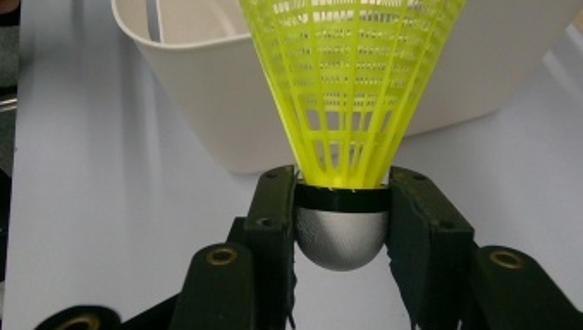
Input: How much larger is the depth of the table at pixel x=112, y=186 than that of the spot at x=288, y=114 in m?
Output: 0.204 meters
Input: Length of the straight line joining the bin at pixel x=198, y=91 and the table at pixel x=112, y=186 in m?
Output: 0.154 meters
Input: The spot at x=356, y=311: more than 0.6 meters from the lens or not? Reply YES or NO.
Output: NO
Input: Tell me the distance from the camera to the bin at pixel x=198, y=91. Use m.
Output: 0.183 meters
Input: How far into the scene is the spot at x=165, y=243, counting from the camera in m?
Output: 0.270 meters
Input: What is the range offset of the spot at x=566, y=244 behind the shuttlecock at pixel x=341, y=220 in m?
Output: 0.160 meters
